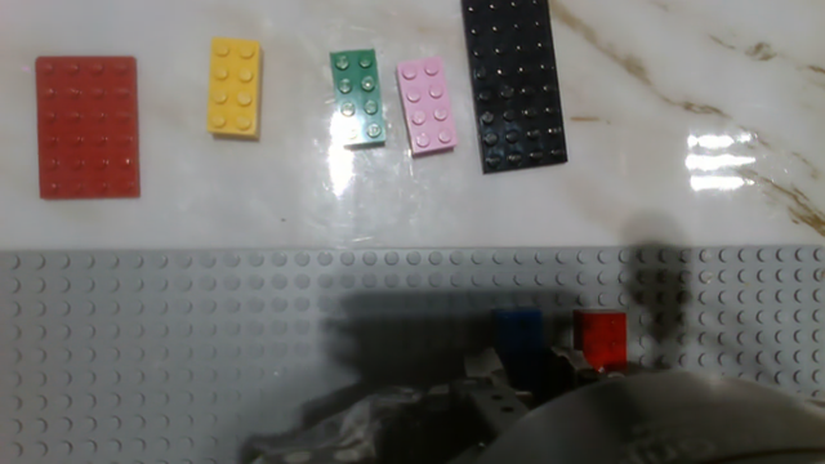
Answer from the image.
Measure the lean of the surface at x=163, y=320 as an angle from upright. 90°
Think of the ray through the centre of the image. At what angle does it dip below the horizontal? 84°
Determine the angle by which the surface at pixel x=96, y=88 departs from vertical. 88°
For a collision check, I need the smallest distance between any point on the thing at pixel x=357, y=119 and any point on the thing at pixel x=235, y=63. 2.3 cm
